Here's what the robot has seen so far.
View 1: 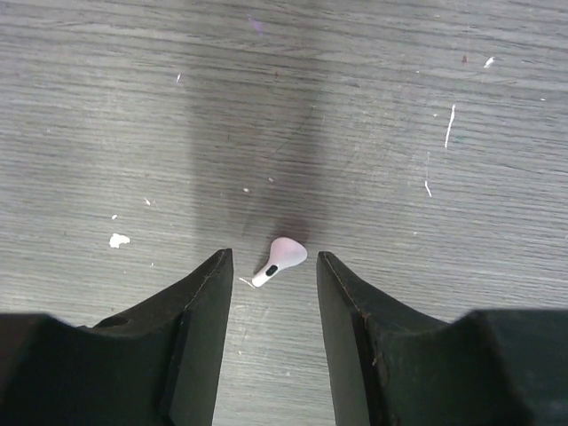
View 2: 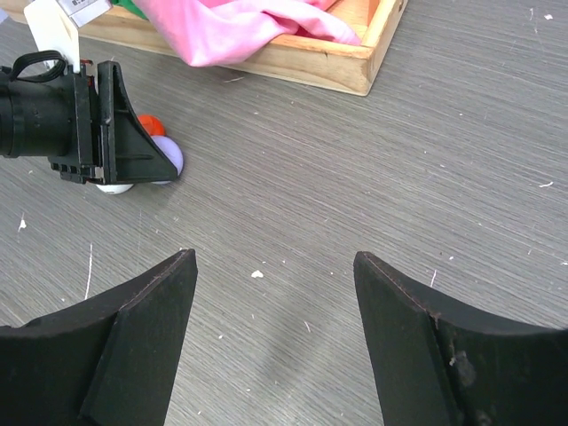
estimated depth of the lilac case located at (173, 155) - 36.2 centimeters
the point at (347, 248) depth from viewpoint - 31.6 centimeters
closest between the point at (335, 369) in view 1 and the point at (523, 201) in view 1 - The point at (335, 369) in view 1
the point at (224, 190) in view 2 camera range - 36.0 centimeters
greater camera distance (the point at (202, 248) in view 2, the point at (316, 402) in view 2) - The point at (202, 248) in view 2
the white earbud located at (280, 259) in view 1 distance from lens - 16.0 centimeters
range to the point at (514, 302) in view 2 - 27.7 centimeters
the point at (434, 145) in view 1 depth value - 13.9 centimeters
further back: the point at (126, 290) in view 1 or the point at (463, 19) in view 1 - The point at (126, 290) in view 1
